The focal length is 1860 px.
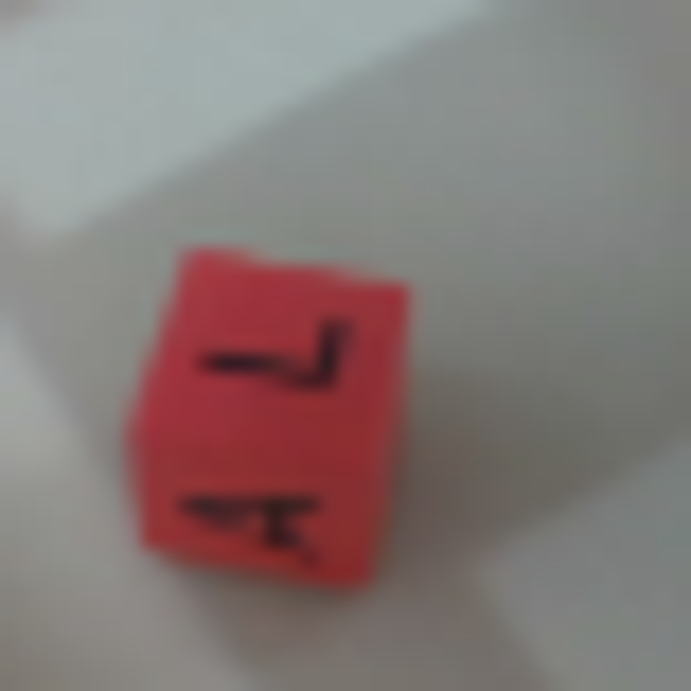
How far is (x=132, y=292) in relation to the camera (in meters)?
0.319

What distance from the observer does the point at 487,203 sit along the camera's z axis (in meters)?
0.330

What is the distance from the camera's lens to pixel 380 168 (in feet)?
1.095

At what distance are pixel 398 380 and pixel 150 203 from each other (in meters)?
0.076

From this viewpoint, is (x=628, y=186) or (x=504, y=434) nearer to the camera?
(x=504, y=434)

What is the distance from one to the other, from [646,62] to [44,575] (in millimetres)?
149

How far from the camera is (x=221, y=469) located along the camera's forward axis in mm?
265

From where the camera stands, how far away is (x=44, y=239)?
1.068 ft

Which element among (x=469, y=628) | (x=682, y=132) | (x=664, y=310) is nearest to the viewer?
(x=469, y=628)

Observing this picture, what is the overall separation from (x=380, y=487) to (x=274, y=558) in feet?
0.067

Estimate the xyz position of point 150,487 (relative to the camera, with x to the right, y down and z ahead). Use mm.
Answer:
(-28, 20, 273)

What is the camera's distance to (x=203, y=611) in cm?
28.6

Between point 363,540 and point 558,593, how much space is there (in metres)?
0.035

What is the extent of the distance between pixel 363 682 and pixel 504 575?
2.8 centimetres

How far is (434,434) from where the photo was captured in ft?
0.994

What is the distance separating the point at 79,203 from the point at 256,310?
68 millimetres

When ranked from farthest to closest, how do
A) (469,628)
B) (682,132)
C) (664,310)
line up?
(682,132) → (664,310) → (469,628)

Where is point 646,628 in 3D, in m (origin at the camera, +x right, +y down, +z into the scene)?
(0.045, 0.042, 0.285)

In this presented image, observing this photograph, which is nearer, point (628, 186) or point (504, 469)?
point (504, 469)

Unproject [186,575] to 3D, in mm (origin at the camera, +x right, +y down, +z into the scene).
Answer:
(-24, 35, 289)

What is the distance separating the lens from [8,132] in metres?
0.339

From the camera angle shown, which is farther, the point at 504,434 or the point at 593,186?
the point at 593,186

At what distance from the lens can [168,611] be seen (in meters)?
0.286
